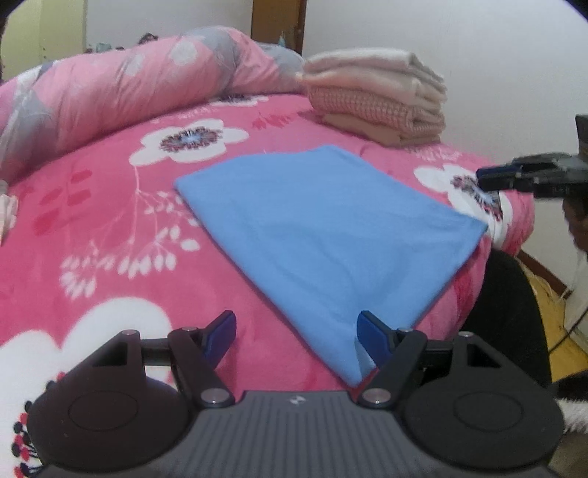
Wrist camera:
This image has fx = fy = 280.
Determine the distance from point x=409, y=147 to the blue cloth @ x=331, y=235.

0.434 m

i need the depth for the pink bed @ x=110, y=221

0.275 m

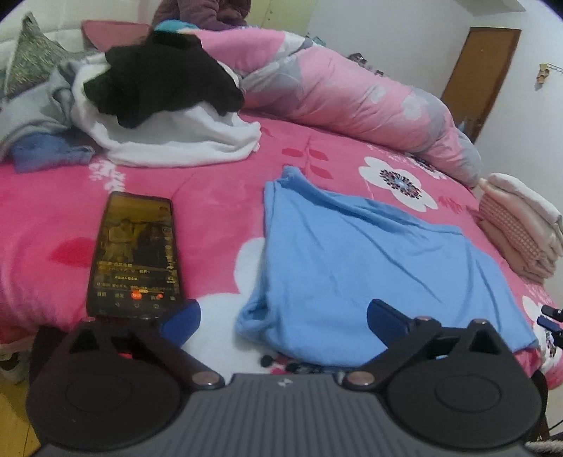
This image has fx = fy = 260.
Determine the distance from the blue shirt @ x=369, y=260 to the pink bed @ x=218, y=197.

0.198 m

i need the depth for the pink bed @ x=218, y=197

0.314 m

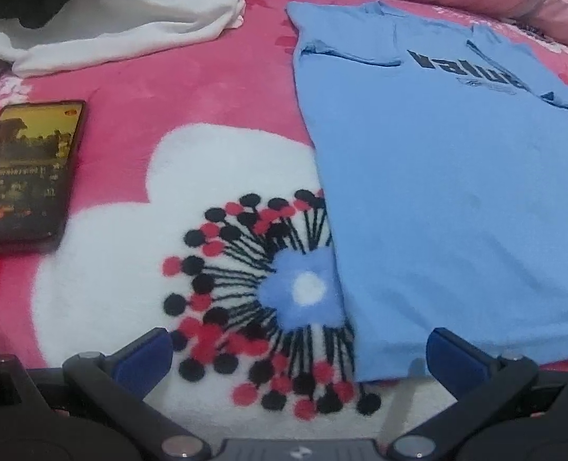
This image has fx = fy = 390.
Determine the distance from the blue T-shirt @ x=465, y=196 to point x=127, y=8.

0.377 m

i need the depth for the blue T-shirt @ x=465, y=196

0.229 m

